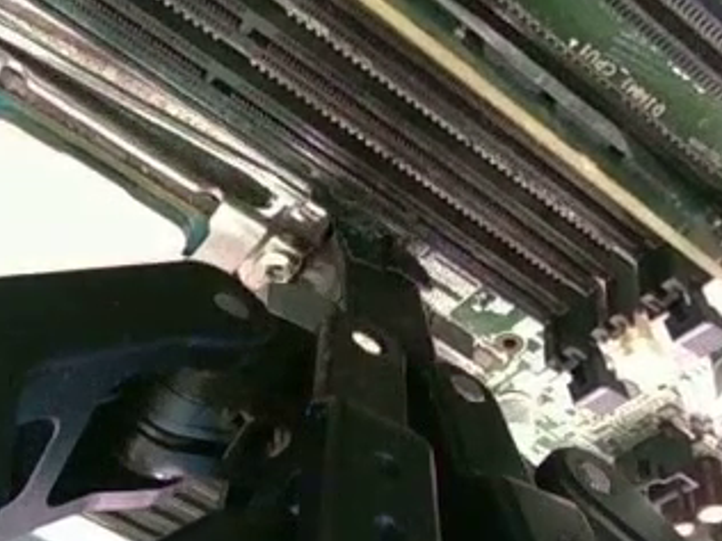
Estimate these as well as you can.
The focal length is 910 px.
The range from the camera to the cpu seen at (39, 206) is 15.1 centimetres.
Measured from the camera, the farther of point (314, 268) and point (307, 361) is point (314, 268).
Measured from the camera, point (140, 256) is 15.6 centimetres away.
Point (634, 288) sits 14.7 centimetres from the camera.
